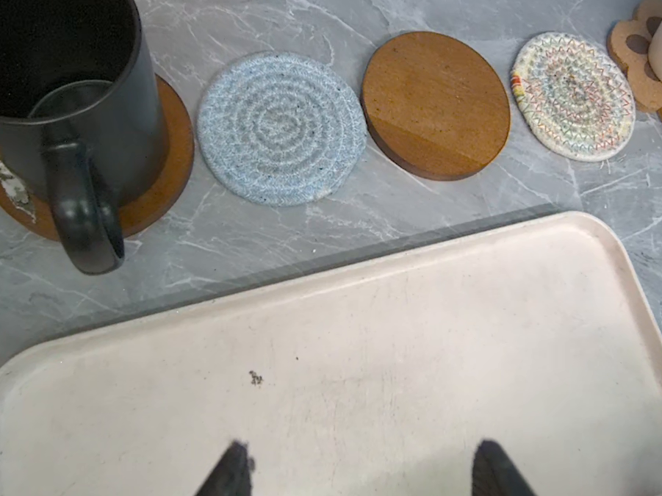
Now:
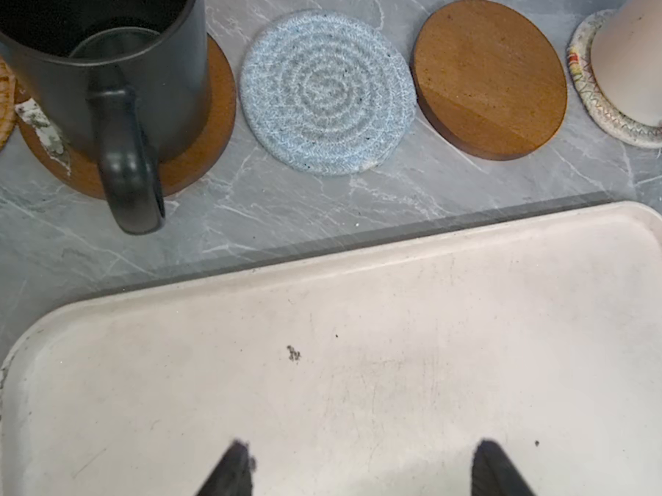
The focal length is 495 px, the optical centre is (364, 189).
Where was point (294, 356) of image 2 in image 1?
[257, 380]
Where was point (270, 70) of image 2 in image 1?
[225, 110]
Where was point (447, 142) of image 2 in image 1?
[398, 167]
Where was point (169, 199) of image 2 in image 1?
[131, 239]
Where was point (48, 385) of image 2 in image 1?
[17, 424]
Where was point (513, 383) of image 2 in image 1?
[470, 392]
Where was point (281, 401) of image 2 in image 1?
[245, 425]
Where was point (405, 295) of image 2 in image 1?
[362, 315]
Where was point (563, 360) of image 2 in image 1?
[518, 366]
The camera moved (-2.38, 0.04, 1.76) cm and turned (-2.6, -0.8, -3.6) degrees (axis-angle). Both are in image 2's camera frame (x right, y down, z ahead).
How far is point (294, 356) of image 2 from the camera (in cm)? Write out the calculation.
Same point in image 1: (257, 380)
Lens distortion: small, but non-square pixels can throw off triangulation
Estimated depth ≈ 25.4 cm
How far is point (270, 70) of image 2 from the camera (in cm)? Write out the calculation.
Same point in image 1: (225, 110)
Lens distortion: small, but non-square pixels can throw off triangulation
Estimated depth ≈ 29.4 cm
